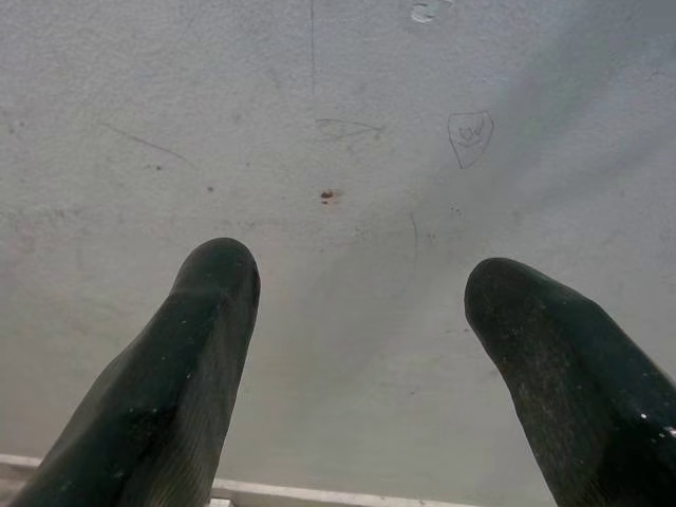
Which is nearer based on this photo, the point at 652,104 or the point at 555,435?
the point at 555,435

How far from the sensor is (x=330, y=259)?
38.6cm

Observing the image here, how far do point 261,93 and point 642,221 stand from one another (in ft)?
0.998

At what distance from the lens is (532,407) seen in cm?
8.0

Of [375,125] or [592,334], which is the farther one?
[375,125]

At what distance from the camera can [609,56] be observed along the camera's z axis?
26.3cm

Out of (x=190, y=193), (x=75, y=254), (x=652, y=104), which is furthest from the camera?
(x=75, y=254)

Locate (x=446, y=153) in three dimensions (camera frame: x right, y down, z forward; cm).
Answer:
(7.5, -7.3, 31.3)

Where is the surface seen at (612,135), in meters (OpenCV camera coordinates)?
(0.185, -0.081, 0.293)

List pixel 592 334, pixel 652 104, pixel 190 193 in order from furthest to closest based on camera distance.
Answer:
pixel 190 193 > pixel 652 104 > pixel 592 334

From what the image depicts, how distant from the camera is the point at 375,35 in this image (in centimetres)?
26.8

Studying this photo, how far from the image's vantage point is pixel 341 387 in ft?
1.644

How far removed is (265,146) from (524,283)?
0.886ft

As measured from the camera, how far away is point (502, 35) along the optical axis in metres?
0.262

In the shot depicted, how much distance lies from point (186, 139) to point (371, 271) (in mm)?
189

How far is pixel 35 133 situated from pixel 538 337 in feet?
1.296

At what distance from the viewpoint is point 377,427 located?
0.547m

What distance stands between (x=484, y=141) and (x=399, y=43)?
0.296 ft

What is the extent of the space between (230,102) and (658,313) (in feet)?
1.340

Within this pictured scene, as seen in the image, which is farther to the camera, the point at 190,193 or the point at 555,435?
the point at 190,193

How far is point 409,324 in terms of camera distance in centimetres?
42.8

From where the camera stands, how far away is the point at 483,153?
1.019 feet

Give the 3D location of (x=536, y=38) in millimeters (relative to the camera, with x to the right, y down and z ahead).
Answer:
(118, -132, 261)
